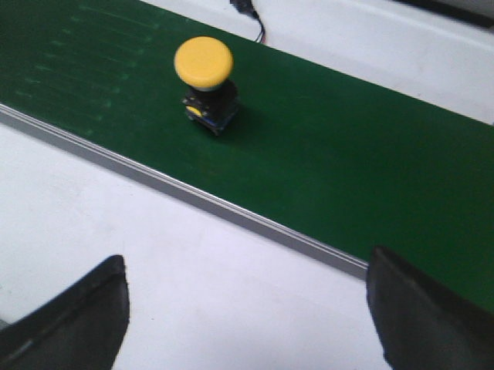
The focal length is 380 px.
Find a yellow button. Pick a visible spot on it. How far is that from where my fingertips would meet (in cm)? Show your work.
Where the fingertips would meet: pixel (254, 280), depth ≈ 11.7 cm
Yellow button: pixel (203, 58), depth ≈ 24.0 cm
Forward = object depth − fingertip depth = 24.0 − 11.7 = 12.3 cm
Right of the fingertips ≈ -2.9 cm
Down from the fingertips ≈ -10.6 cm
Distance = √(forward² + right² + down²) = √(12.3² + (-2.9)² + (-10.6)²) = 16.5 cm
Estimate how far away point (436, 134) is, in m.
0.310
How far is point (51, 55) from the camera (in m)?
0.341
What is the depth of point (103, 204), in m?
0.363
